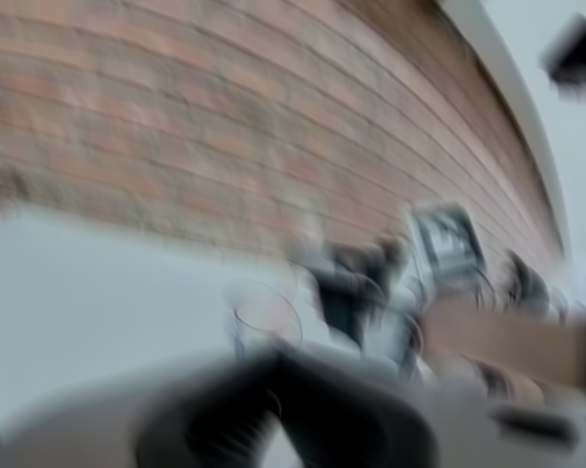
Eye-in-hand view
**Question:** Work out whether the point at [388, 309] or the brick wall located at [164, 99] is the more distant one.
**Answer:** the brick wall located at [164, 99]

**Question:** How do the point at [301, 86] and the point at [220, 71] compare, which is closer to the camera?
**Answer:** the point at [220, 71]

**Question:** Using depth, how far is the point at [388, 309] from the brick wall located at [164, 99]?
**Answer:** 0.421 m

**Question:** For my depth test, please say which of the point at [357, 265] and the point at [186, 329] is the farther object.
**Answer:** the point at [186, 329]

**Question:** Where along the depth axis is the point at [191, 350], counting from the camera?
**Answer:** 0.272 m

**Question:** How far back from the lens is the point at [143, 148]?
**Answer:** 0.358 m

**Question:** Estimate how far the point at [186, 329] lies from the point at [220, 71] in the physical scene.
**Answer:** 0.398 m

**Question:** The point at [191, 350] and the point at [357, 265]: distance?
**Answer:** 0.221 m

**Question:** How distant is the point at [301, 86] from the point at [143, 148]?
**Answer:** 0.296 m

